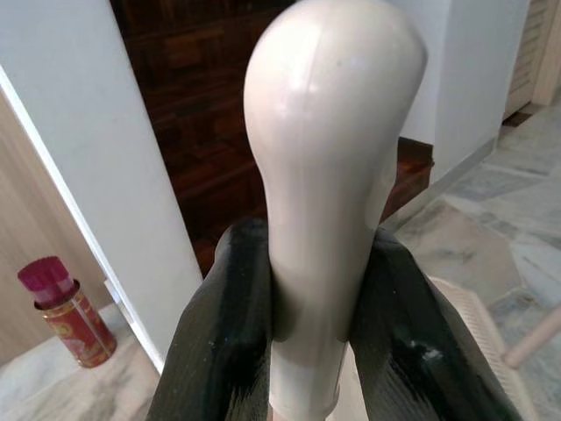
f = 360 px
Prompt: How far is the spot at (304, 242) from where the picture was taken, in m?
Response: around 0.06 metres

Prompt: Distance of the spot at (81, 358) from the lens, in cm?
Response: around 94 centimetres

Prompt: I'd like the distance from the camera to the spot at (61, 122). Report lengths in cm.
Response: around 49 centimetres

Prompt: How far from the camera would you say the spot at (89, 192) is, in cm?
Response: around 55 centimetres

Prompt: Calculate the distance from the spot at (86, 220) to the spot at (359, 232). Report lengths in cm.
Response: around 59 centimetres

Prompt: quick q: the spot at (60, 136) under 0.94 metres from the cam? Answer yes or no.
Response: yes

